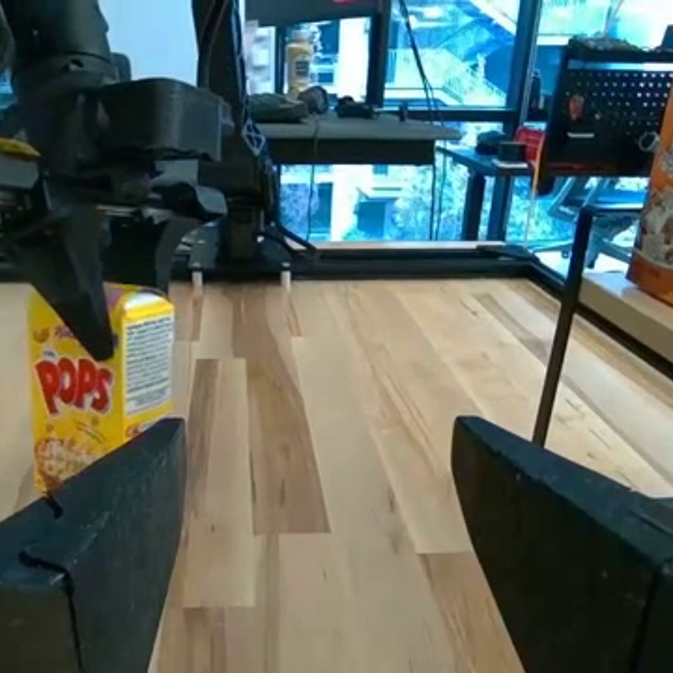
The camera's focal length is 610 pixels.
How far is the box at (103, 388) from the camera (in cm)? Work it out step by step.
Actual size ≈ 7.3 cm
Edge pixels: (32, 388), (171, 388)
Apparent size = 171 − 32 = 139 px
Distance from the camera = focal length × actual size / apparent size = 610 × 7.3 / 139 = 32.0 cm
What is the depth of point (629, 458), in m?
0.41
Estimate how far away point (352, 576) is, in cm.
31.3
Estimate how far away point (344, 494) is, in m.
0.38
